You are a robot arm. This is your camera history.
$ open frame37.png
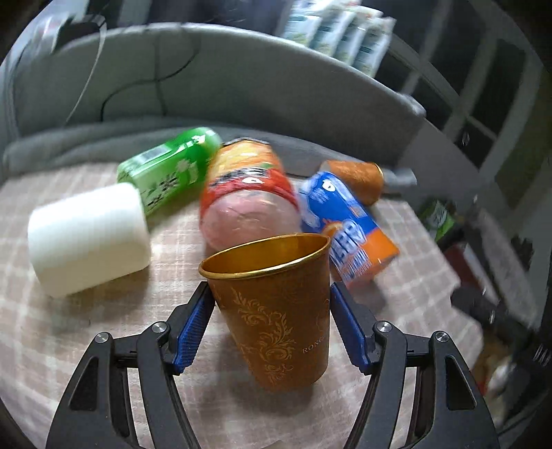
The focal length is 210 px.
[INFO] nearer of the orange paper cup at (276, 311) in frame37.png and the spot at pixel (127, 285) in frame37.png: the orange paper cup at (276, 311) in frame37.png
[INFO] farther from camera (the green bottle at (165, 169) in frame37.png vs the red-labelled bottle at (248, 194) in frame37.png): the green bottle
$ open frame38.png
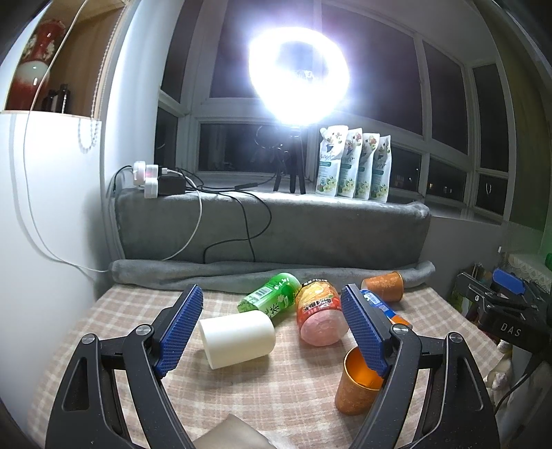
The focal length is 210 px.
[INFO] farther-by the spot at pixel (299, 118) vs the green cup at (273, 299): 14.3 cm
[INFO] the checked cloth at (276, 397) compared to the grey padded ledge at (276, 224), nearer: the checked cloth
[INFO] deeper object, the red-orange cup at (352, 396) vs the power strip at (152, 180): the power strip
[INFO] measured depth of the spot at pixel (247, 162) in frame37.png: 16.1 cm
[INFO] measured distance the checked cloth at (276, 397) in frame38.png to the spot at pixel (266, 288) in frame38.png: 19.3 cm
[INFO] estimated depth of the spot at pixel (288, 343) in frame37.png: 9.0 cm
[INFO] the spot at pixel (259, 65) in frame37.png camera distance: 23.0 cm
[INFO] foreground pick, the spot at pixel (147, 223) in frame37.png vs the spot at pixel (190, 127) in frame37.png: the spot at pixel (147, 223) in frame37.png
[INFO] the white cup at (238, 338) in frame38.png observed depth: 24.4 cm
